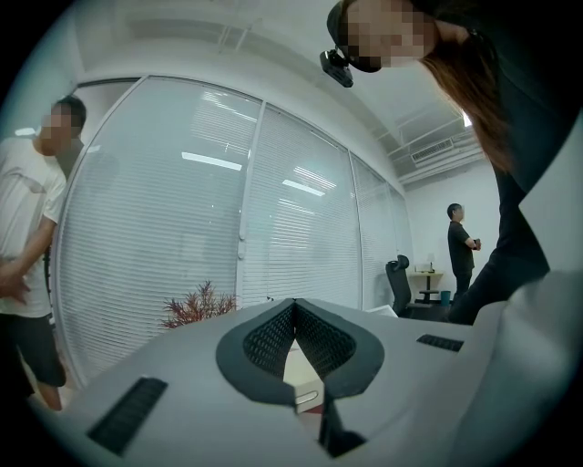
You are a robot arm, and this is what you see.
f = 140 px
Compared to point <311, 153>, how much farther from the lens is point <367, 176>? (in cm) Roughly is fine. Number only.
52
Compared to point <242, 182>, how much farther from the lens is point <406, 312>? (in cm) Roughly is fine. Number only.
36
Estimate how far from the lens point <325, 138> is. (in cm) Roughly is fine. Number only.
125
